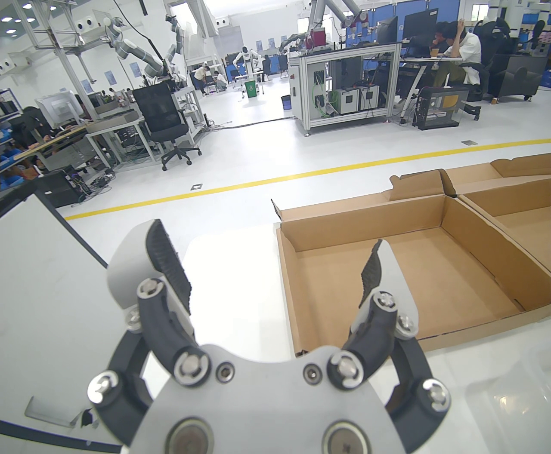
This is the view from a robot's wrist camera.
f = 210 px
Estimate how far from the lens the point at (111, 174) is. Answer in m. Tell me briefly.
The estimated depth of the point at (111, 174) from the camera is 3.07m.
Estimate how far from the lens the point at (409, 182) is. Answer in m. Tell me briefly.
The estimated depth of the point at (409, 182) from the camera is 0.47m.
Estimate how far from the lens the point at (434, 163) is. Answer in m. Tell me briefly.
The estimated depth of the point at (434, 163) from the camera is 1.86m.
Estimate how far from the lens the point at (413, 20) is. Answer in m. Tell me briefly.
The estimated depth of the point at (413, 20) from the camera is 2.10m.
